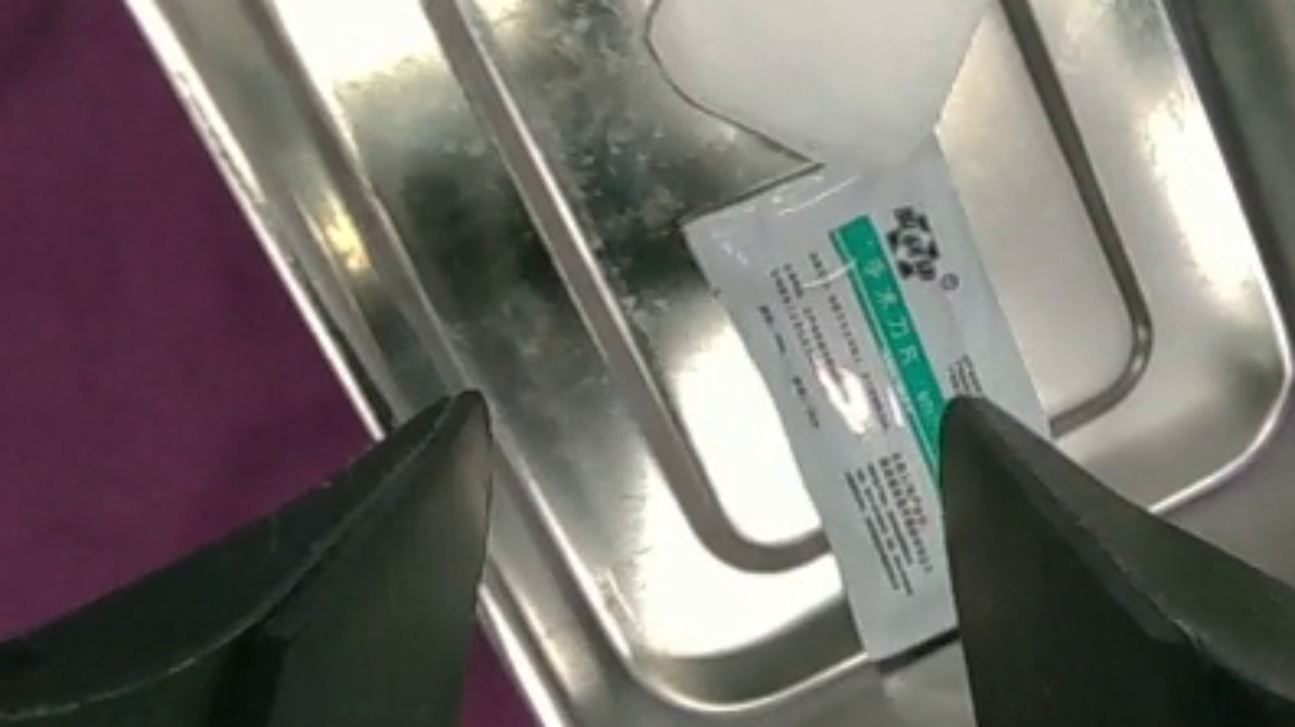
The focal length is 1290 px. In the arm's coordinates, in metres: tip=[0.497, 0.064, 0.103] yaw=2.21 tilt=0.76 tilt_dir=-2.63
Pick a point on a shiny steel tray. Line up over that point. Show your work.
Shiny steel tray: pixel (461, 158)
Spot straight below the gripper: (662, 319)
Offset right in the image ≈ -0.034 m
Offset up in the image ≈ 0.029 m
Image right, in the arm's axes = (cos(yaw), sin(yaw)) = (cos(2.21), sin(2.21)) = (-0.597, 0.803)
Image up, in the arm's axes = (-sin(yaw), cos(yaw)) = (-0.803, -0.597)
Move = offset right · image right + offset up · image up = -0.034 · (-0.597, 0.803) + 0.029 · (-0.803, -0.597) = (-0.003, -0.045) m
New position = tip + move = (0.497, 0.064) + (-0.003, -0.045) = (0.494, 0.019) m
Length of the move = √((-0.003)² + (-0.045)²) = 0.045 m
Lined up already (within 0.02 m)? 0.045 ≥ 0.02, so no
